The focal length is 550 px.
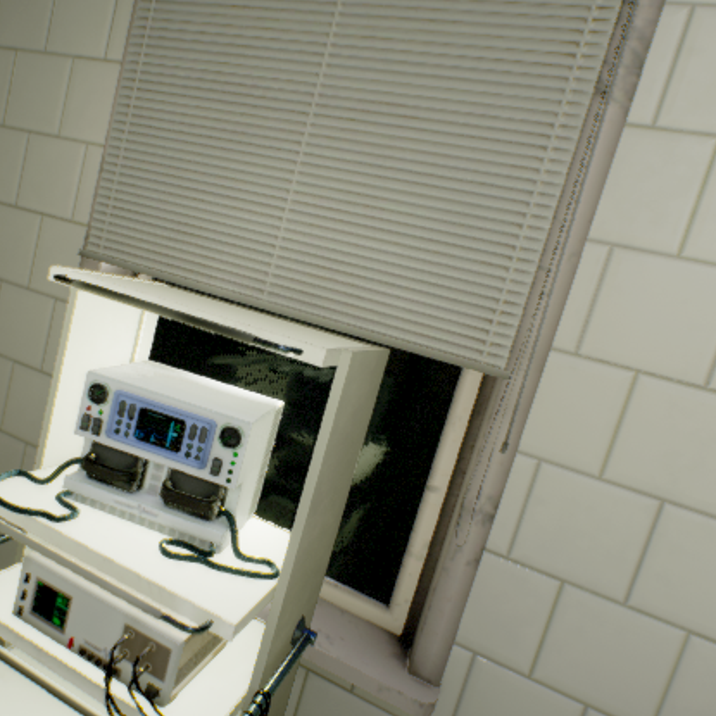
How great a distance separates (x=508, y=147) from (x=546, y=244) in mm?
233

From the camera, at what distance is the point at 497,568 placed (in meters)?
1.36

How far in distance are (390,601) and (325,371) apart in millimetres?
659

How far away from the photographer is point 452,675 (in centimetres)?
139

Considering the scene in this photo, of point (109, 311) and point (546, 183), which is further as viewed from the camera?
point (546, 183)

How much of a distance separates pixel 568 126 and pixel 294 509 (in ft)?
3.95

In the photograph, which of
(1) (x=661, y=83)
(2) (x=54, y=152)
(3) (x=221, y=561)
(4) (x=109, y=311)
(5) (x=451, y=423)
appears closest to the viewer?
(3) (x=221, y=561)

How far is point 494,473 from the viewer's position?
4.37 ft

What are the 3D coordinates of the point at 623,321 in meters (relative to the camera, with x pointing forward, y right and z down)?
(1.28, 0.57, -0.08)

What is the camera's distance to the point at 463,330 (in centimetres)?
132

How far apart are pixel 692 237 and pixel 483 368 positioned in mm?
494

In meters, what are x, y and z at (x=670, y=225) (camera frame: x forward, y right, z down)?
(1.25, 0.65, -0.28)

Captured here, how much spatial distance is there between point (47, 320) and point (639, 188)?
169 cm

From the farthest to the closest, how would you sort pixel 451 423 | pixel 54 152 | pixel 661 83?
pixel 54 152 → pixel 451 423 → pixel 661 83

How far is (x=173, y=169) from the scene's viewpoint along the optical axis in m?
1.52

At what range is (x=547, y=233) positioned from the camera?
129 centimetres

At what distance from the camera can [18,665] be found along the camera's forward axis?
85 centimetres

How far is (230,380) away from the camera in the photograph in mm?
1669

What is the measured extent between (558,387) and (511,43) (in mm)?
773

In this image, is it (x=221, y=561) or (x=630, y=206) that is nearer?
(x=221, y=561)

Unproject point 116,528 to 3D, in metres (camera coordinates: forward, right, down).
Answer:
(0.95, -0.44, 0.31)

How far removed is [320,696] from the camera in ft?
4.87

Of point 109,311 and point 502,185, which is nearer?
point 109,311
